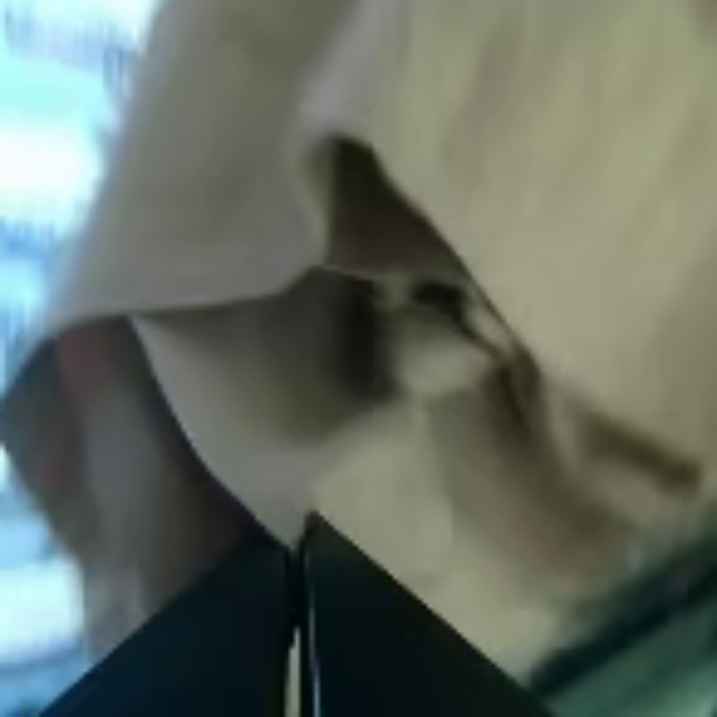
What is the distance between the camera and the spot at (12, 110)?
~22 centimetres
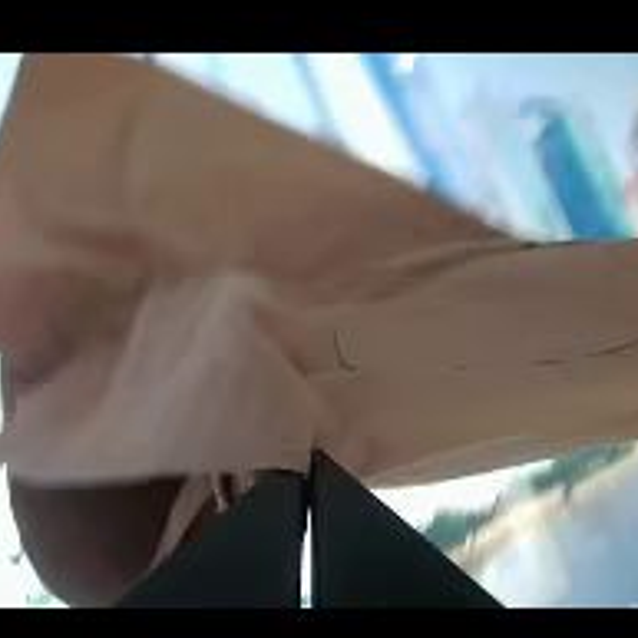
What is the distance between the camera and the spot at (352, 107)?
~55 centimetres
